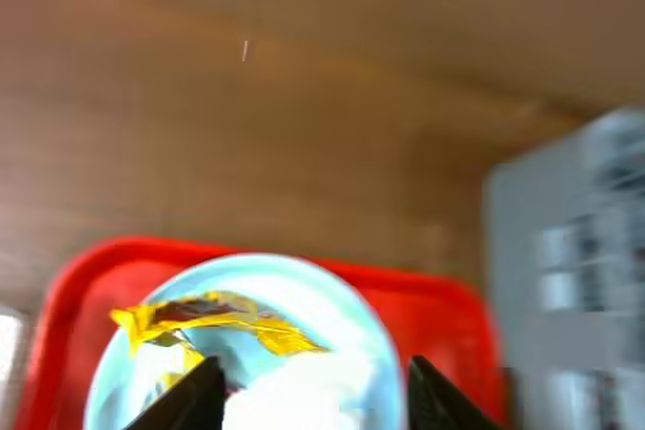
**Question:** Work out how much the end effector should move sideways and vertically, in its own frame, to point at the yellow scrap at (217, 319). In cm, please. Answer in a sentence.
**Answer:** The in-plane displacement from the gripper axis to the yellow scrap at (217, 319) amounts to 5.5 cm left and 7.1 cm down.

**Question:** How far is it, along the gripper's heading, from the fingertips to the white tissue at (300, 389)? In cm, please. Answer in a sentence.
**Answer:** Moving straight along its axis, the tool tip reaches the level of the white tissue at (300, 389) after 10.0 cm.

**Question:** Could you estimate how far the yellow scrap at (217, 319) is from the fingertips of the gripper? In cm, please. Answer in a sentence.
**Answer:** The distance from the fingertips to the yellow scrap at (217, 319) is 14.3 cm.

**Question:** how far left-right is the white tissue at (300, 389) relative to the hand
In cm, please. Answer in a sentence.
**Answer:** Lining my fingers up with the white tissue at (300, 389) takes a sideways move of 1.0 cm left.

